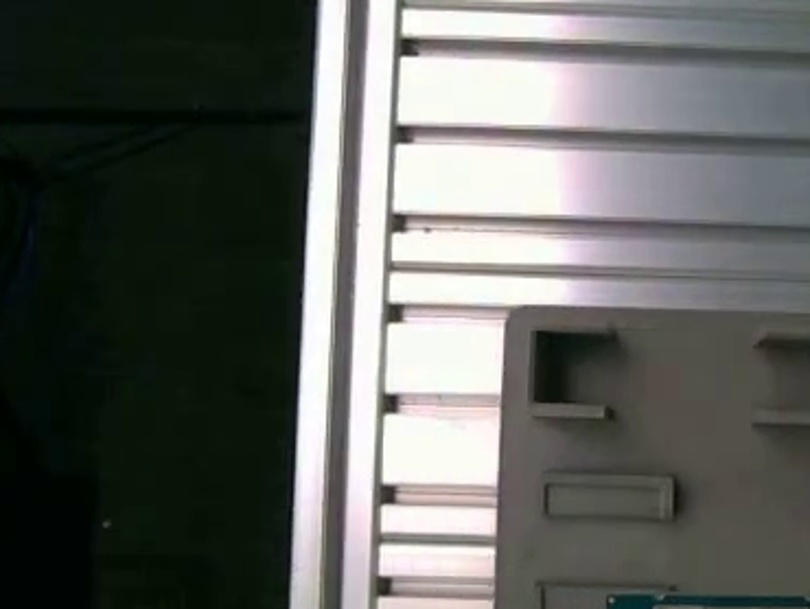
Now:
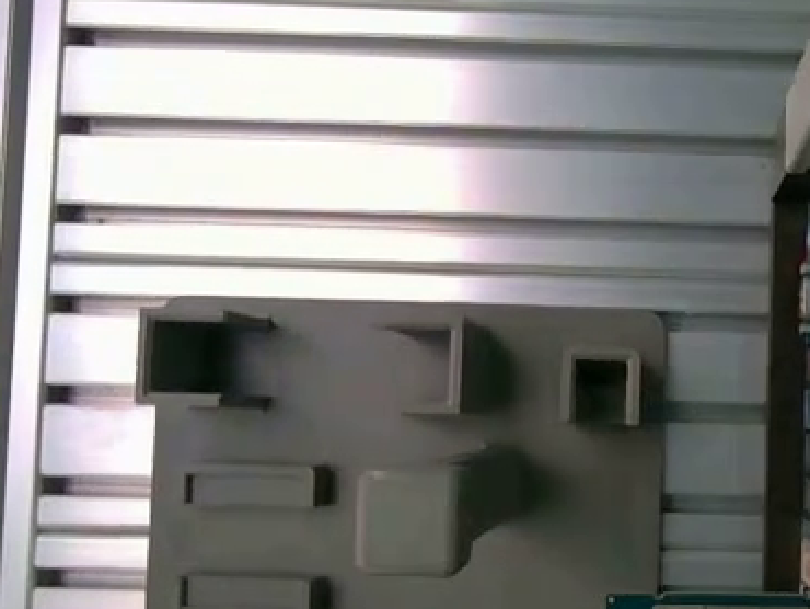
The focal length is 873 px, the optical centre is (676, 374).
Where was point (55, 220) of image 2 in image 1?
[392, 229]
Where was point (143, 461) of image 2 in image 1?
[485, 470]
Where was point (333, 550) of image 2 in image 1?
[683, 562]
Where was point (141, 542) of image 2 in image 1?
[485, 551]
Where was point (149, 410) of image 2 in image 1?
[493, 420]
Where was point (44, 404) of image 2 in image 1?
[383, 413]
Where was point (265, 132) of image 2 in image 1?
[601, 142]
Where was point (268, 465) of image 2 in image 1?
[617, 475]
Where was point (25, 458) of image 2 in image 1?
[365, 467]
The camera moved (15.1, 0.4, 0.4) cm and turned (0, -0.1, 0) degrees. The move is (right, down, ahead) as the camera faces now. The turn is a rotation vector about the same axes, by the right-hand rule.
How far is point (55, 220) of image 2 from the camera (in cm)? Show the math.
Match in image 1: (392, 229)
Lens distortion: too large to triangulate
Estimated depth: about 38.2 cm
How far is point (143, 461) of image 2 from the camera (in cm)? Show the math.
Match in image 1: (485, 470)
Lens distortion: small
Corrected for the turn = (485, 470) rotated by (0, 0.1, 0) degrees = (487, 470)
Shift in x = 487 - 143 = 344 px
Pixels from centre = 487 - 676 = -189 px
Depth = (focal length * move right - pixels from centre * move ahead) / shift = (873 * 15.1 - (-189) * 0.4) / 344 = (13182.3 - (-75.6)) / 344 = 13257.9 / 344 = 38.5 cm
